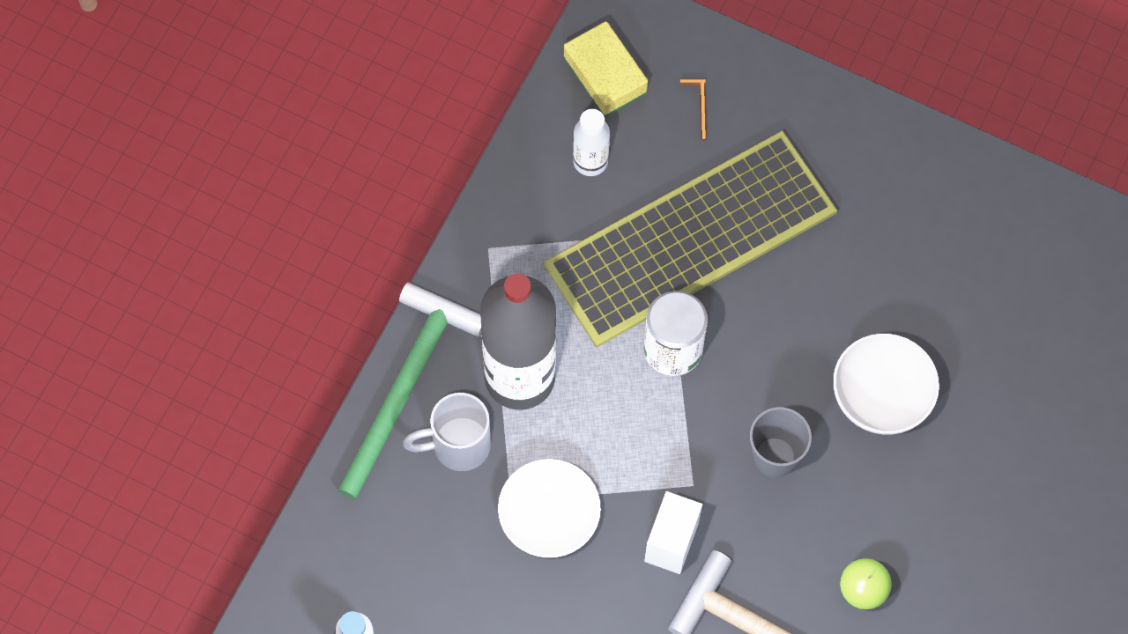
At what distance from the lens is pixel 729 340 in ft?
10.560

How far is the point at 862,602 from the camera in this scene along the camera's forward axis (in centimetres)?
305.9

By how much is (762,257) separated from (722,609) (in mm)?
469

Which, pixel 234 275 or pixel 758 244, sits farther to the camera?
pixel 234 275

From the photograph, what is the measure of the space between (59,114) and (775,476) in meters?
1.609

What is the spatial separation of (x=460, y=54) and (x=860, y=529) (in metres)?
1.425

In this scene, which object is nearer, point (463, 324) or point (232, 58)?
point (463, 324)

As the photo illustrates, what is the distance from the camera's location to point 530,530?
3125 mm

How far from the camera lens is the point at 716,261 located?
3.237m

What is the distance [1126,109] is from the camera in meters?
4.230

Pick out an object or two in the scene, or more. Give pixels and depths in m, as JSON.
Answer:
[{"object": "hammer", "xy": [407, 376], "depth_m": 3.172}, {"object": "cup", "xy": [779, 440], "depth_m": 3.168}]

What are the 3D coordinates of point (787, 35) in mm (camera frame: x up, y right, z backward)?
(468, 371, -4274)

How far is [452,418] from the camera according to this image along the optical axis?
3170 mm

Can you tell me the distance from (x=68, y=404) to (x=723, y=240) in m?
1.281

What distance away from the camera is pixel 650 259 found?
10.621ft

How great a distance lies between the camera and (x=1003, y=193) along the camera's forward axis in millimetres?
3292

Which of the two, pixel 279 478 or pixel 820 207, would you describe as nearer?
pixel 820 207

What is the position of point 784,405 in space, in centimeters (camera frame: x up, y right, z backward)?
(-11.0, 27.4, -318.9)
